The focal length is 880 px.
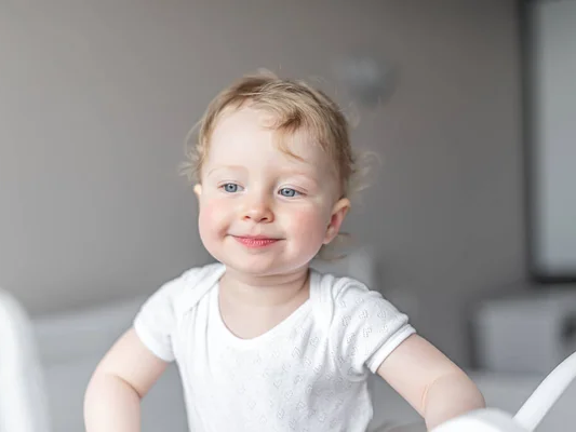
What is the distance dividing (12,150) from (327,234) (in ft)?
3.31

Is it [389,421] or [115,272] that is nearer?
[389,421]

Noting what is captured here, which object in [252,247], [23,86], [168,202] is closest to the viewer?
[252,247]

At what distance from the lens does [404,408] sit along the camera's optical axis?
7.48ft

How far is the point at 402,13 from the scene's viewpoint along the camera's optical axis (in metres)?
3.15

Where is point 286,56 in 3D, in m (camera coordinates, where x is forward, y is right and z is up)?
(2.60, 0.00, 0.47)

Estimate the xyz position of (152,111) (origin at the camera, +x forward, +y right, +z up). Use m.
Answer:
(2.14, -0.33, 0.25)

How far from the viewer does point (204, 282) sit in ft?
3.53

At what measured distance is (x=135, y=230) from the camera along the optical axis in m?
2.11

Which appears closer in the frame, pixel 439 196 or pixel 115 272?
pixel 115 272

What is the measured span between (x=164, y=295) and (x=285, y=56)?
5.31 feet

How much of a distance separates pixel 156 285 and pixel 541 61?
2280mm

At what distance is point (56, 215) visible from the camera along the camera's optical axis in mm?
1906

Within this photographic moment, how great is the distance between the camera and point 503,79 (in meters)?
3.72

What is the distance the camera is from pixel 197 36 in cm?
227

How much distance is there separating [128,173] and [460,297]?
6.00 feet

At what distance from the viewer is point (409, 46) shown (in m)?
3.17

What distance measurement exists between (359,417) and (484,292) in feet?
8.90

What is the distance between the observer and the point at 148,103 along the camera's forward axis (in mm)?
2123

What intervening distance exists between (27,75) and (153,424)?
0.77m

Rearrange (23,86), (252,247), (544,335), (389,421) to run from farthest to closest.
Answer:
(544,335) → (23,86) → (389,421) → (252,247)

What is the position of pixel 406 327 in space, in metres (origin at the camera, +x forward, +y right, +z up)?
(0.94, 0.13, -0.12)

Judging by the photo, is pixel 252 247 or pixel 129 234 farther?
pixel 129 234
